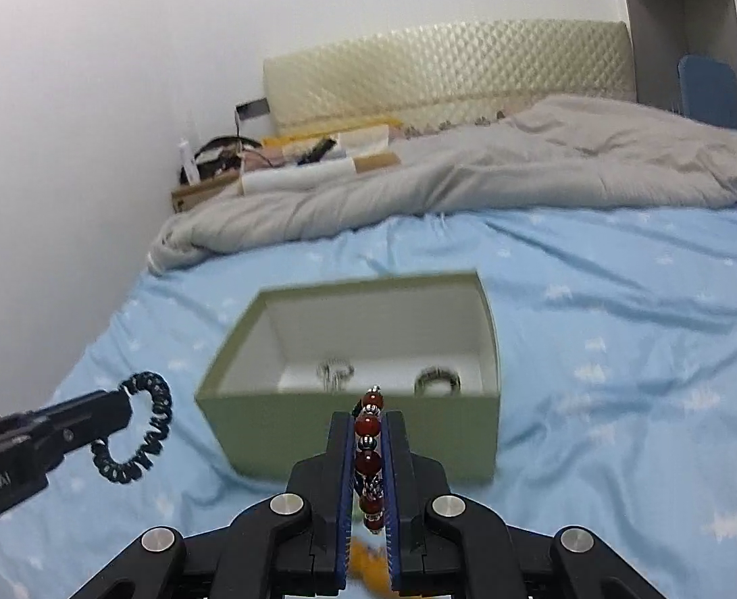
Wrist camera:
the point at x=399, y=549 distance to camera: 7 cm
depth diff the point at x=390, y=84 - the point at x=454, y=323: 123 cm
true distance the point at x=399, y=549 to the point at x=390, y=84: 190 cm
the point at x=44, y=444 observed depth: 11 cm
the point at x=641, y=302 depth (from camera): 45 cm
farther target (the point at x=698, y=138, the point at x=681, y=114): the point at x=681, y=114
